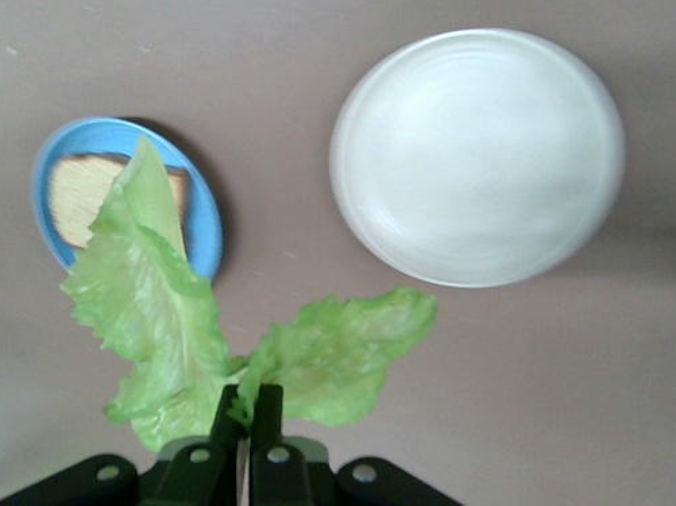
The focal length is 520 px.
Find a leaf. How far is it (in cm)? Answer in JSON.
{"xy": [329, 359], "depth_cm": 15.7}
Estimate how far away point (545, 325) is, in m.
0.446
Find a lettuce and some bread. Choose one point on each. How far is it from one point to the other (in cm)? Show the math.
Lettuce: at (134, 286), depth ≈ 15.4 cm
Bread: at (80, 178), depth ≈ 48.9 cm
Gap in the image plane ≈ 16.3 cm
Depth gap = 48.9 − 15.4 = 33.5 cm
Straight-line distance = √(gap in the image plane² + depth gap²) = √(16.3² + 33.5²) = 37.3 cm
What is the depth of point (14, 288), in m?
0.618
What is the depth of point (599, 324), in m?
0.432
